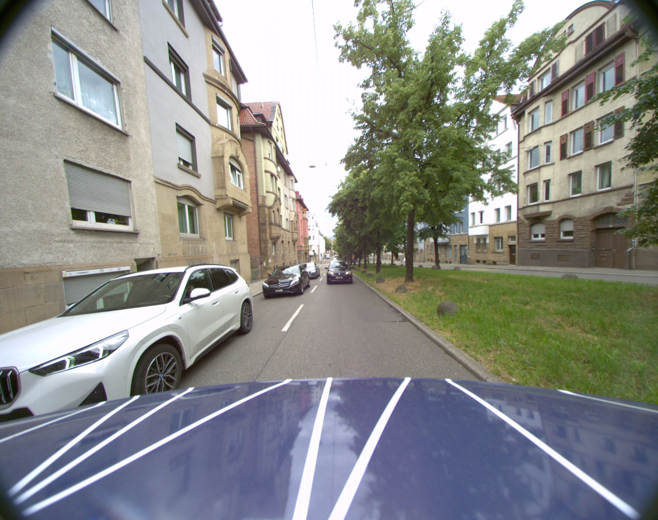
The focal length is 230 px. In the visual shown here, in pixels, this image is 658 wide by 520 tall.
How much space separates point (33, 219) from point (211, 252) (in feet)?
23.7

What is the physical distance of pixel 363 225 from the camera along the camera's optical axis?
1683cm

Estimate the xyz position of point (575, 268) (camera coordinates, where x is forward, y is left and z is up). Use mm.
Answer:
(17746, -18814, -443)

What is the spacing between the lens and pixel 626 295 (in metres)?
5.97

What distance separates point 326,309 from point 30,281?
23.0ft

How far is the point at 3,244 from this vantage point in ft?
15.2

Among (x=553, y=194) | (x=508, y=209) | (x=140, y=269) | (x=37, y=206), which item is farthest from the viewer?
(x=508, y=209)

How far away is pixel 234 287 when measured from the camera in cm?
521

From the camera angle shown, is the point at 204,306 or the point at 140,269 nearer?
the point at 204,306

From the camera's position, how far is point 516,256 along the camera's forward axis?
945 inches

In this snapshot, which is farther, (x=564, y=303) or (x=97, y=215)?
(x=97, y=215)

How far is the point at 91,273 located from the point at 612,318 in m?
11.9

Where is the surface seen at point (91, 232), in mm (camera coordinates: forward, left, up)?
(6442, 6651, 837)

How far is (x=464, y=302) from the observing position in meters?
6.90

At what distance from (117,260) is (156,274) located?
5.08 ft

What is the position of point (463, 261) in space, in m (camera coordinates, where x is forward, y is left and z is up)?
(33.76, -19.47, 0.20)

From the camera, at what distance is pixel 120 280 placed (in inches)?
279

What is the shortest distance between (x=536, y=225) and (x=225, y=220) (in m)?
26.6

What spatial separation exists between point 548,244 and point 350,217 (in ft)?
56.9

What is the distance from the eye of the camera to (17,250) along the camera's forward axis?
15.9 feet

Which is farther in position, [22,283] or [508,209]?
[508,209]

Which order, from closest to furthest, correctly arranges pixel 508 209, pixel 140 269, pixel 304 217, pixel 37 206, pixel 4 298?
pixel 4 298, pixel 37 206, pixel 140 269, pixel 508 209, pixel 304 217

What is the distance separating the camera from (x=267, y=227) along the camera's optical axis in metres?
22.4
